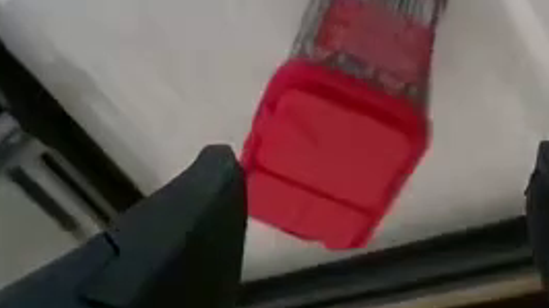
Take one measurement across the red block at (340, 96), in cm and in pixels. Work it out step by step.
True size ≈ 4.2 cm
Endpoints: (278, 68), (429, 136)
Size in the image = √((429 − 278)² + (136 − 68)²) = 166 px
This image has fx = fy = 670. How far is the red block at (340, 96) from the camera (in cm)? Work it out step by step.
Depth = focal length × true size ÷ size in the image = 670 × 4.2 ÷ 166 = 17.0 cm
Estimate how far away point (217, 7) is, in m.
0.266
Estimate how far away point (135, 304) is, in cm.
6.1
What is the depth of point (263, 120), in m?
0.176
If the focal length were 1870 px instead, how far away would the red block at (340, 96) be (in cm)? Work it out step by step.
Depth = focal length × true size ÷ size in the image = 1870 × 4.2 ÷ 166 = 47.3 cm
